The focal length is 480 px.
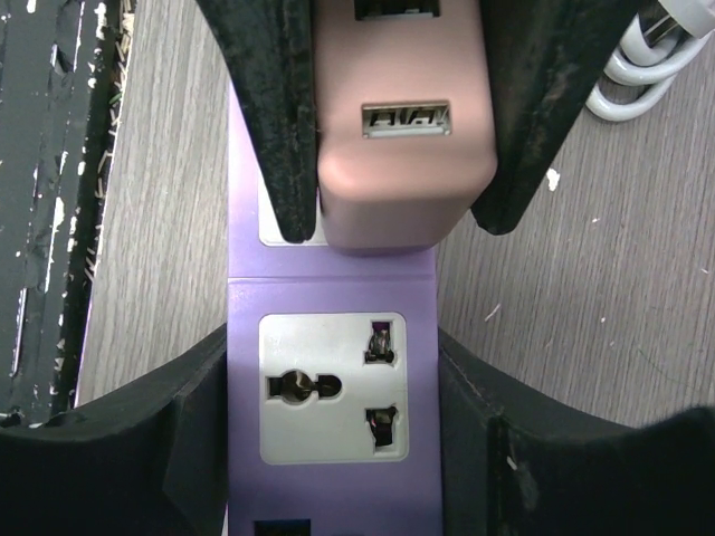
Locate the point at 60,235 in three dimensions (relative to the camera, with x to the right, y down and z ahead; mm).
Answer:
(-129, -14, 203)

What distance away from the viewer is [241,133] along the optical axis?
114 mm

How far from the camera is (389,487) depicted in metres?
0.108

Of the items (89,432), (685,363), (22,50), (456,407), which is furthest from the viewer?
(685,363)

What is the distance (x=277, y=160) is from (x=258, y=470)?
0.238 feet

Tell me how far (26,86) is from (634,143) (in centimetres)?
26.6

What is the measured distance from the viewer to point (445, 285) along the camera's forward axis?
0.215 m

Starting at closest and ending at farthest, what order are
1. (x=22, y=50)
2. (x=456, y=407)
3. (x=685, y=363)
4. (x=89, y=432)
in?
(x=89, y=432), (x=456, y=407), (x=22, y=50), (x=685, y=363)

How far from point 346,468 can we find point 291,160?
7.2 centimetres

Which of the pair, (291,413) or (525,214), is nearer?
(291,413)

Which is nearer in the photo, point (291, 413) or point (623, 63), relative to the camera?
point (291, 413)

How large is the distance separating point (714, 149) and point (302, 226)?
0.730ft

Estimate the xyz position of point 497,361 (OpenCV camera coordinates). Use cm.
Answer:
(6.2, 4.2, 21.8)

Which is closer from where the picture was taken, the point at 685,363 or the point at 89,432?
the point at 89,432

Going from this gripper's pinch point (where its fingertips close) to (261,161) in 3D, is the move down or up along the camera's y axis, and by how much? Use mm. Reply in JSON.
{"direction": "up", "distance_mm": 35}

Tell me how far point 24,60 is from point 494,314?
0.757 ft

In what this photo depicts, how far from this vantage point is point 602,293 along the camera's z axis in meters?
0.220

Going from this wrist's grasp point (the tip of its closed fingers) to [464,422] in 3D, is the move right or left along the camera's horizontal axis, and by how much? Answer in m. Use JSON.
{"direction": "right", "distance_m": 0.029}

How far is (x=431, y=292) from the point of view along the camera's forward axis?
0.113 metres

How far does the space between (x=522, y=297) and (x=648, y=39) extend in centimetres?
12.0

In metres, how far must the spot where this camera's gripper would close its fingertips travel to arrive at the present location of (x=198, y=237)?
0.091

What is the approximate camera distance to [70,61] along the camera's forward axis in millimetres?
201

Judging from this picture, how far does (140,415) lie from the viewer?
7.4cm

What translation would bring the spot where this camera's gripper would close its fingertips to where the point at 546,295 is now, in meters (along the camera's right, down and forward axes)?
(0.093, -0.008, 0.069)

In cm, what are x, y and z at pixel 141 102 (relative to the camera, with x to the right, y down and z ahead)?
(-9.3, -7.1, 20.4)

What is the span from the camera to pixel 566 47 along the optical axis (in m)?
0.056

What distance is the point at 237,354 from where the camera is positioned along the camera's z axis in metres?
0.109
